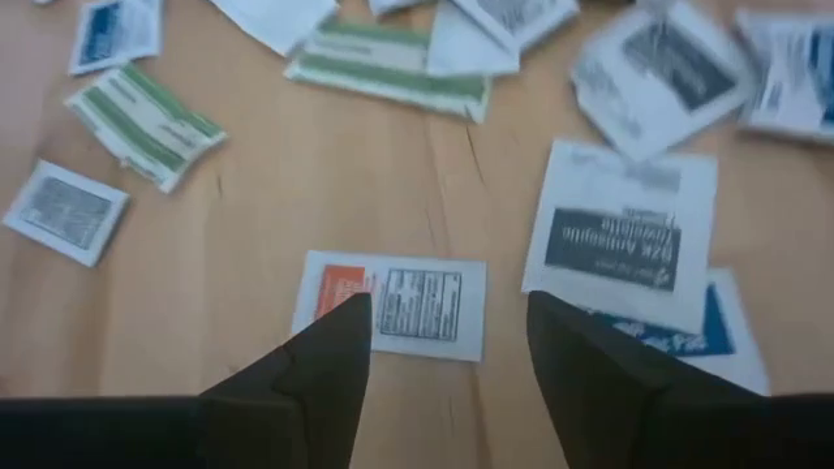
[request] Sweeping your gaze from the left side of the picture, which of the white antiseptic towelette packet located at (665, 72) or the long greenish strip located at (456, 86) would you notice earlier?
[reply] the long greenish strip
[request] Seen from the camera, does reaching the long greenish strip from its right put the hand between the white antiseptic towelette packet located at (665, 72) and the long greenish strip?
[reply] yes
